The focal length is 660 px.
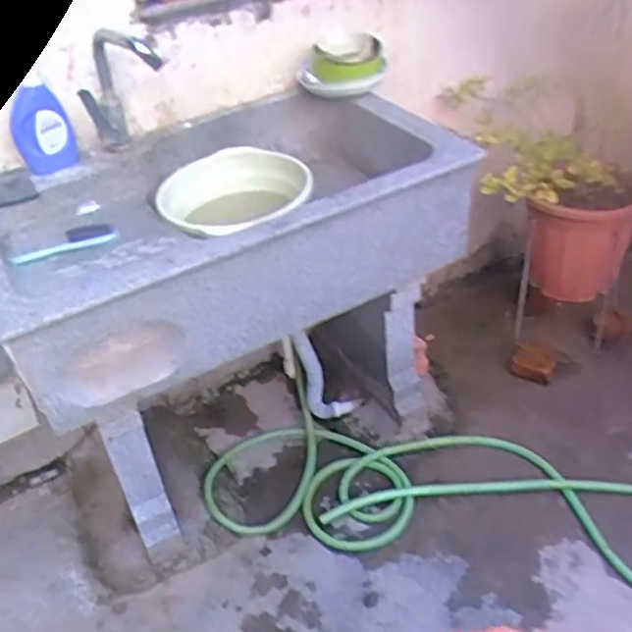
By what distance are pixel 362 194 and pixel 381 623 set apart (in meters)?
0.854

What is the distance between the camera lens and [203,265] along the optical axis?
1006mm

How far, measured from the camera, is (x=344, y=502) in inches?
59.61

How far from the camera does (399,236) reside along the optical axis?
1.183 meters

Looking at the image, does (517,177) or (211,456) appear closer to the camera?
(517,177)

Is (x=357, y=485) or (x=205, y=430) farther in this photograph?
(x=205, y=430)

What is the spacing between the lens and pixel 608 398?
5.205 ft

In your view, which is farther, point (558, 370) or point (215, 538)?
point (558, 370)

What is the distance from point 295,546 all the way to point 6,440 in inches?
30.01

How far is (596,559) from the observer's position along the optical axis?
1.345 m

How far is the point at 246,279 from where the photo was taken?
1.070 metres

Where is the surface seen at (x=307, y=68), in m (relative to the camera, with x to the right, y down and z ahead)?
(-0.018, -0.536, 1.428)

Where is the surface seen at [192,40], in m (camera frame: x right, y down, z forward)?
(-0.249, -0.557, 1.336)

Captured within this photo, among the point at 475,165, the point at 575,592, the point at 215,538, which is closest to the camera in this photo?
the point at 475,165

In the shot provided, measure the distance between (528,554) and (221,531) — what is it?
0.662 m

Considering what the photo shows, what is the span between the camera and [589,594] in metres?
1.299

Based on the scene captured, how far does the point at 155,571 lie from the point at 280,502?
0.327 meters

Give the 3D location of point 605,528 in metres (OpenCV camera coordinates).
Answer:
(0.604, 0.444, 1.380)

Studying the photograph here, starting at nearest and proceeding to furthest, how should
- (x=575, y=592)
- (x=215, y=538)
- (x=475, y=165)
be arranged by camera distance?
(x=475, y=165) < (x=575, y=592) < (x=215, y=538)

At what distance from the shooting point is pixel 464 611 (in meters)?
1.298

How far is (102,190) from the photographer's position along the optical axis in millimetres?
1282

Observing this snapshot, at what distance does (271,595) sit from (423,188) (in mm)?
892

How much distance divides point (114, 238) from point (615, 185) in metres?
1.047
